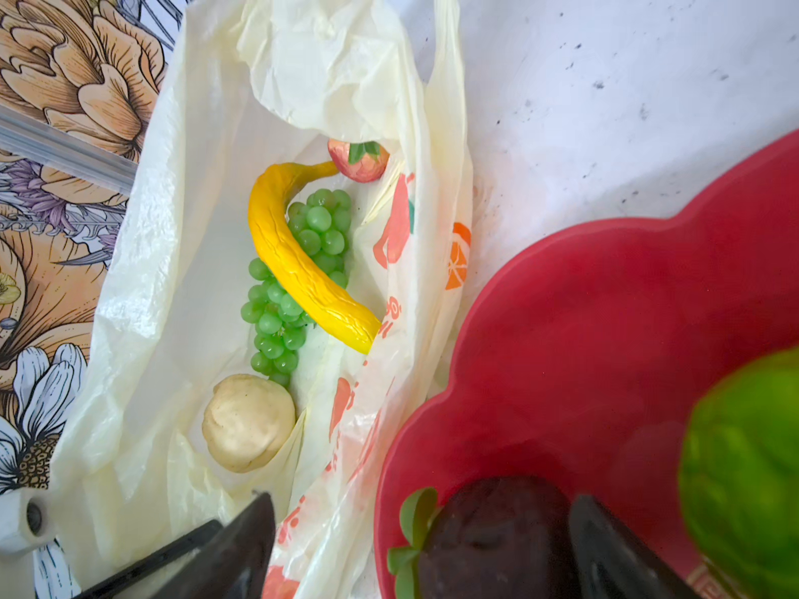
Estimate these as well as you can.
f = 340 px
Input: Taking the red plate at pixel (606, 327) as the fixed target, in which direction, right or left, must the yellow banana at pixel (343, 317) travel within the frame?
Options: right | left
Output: right
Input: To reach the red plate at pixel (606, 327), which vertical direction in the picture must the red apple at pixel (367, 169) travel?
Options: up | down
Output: down
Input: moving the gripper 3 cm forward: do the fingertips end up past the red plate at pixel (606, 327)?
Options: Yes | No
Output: No
